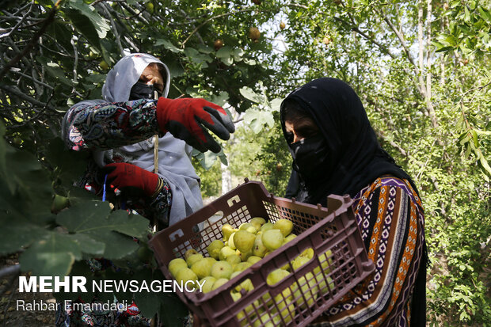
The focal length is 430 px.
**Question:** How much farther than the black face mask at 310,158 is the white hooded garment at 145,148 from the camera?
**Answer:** 0.29 m

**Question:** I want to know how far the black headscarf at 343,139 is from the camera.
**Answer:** 1.49 m

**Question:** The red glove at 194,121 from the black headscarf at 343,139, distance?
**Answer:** 0.57 m

